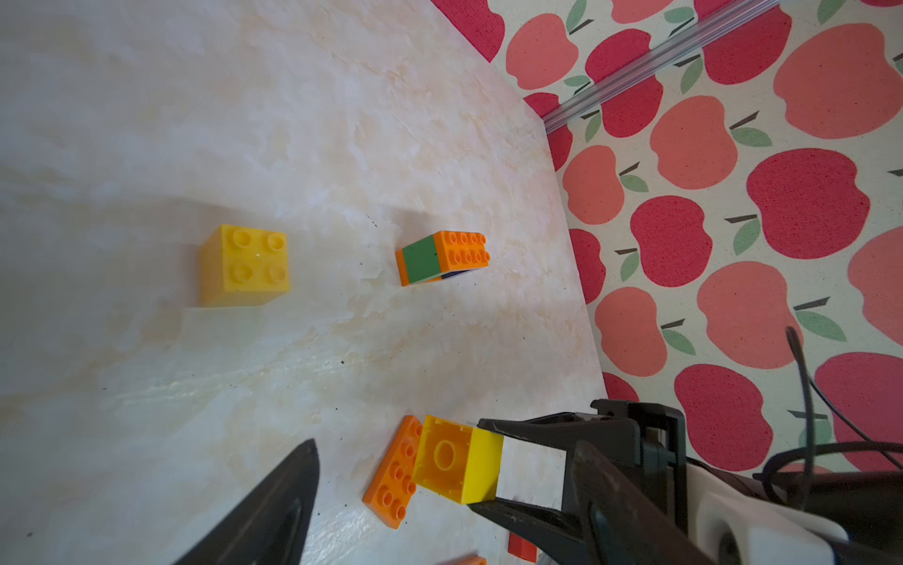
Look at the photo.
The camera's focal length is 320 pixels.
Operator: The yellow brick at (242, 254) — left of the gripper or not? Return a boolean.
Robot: true
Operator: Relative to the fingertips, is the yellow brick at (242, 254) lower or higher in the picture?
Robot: higher
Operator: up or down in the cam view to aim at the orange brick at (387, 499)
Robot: down
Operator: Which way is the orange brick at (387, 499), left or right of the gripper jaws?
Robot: left
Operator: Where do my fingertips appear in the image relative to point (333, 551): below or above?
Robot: above
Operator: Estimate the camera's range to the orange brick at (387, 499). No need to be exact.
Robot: 22 cm
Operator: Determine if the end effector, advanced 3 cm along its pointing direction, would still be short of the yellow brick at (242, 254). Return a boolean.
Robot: true
